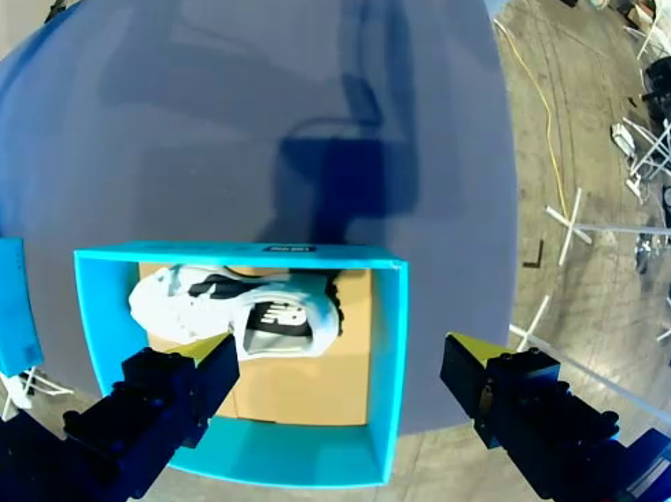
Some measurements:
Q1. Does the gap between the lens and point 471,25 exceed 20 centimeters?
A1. yes

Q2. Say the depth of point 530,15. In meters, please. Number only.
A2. 1.067

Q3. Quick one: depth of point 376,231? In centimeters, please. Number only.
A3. 39.0

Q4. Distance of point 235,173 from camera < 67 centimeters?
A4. yes

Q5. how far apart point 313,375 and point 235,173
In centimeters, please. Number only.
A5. 31.0

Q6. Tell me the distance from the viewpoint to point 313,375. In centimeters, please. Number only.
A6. 40.3

